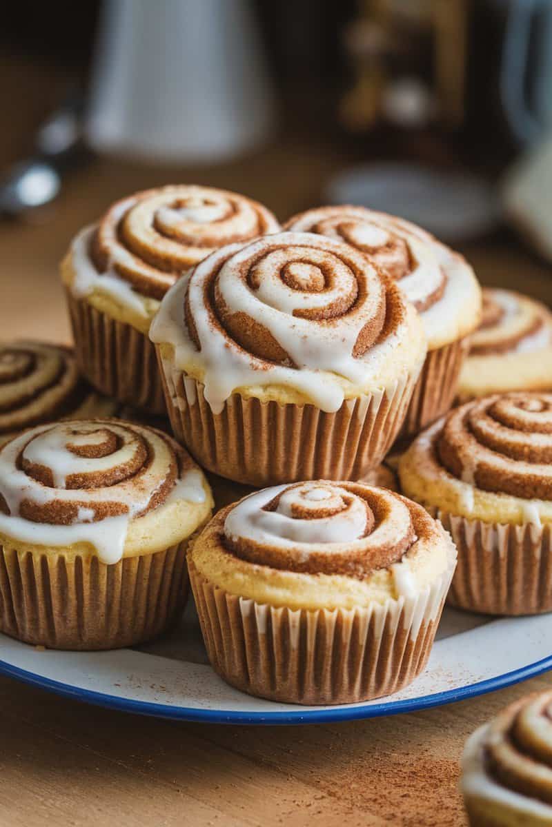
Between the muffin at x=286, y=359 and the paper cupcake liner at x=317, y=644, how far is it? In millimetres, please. About 79 mm
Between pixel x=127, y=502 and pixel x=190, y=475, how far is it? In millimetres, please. About 26 mm
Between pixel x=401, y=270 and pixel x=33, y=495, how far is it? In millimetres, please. About 130 mm
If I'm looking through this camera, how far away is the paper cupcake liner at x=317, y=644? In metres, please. About 0.433 m
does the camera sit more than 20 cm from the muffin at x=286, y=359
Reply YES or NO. YES
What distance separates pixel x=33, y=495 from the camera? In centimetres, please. About 45.7 cm
